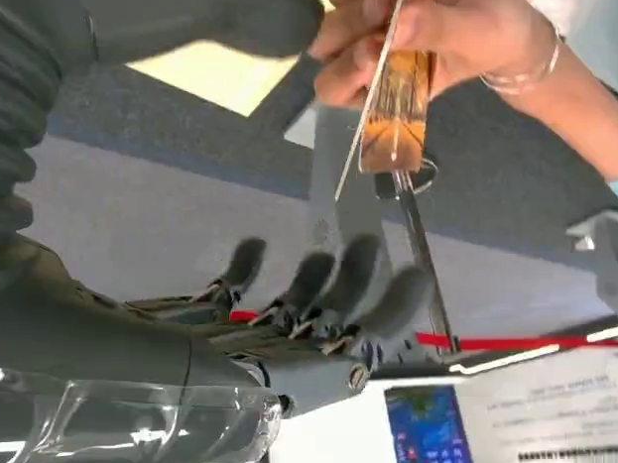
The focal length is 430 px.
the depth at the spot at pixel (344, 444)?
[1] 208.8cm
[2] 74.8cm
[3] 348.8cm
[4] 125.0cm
3
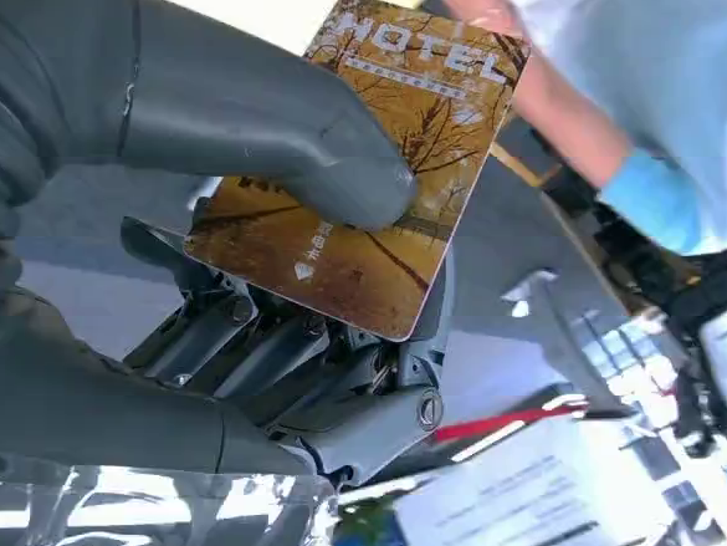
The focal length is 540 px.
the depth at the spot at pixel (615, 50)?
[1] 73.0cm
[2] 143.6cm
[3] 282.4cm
1
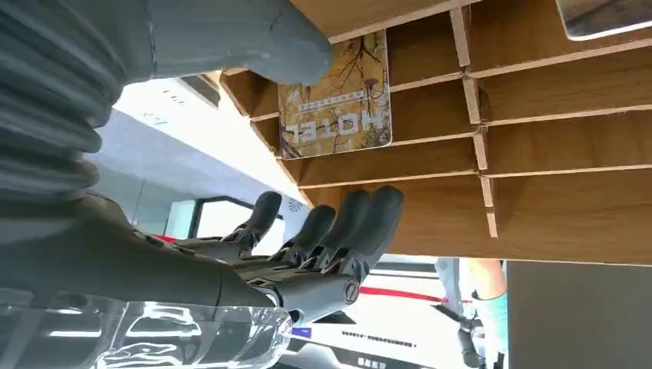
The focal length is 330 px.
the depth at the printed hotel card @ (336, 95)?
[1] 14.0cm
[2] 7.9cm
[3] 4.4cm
1
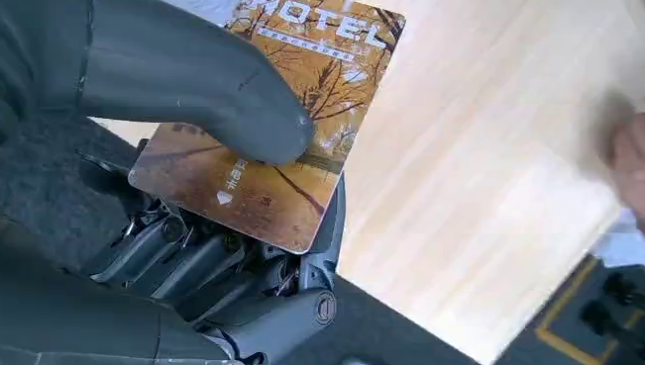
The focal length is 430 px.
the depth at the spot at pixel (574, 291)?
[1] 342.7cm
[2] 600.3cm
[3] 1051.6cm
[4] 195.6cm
4
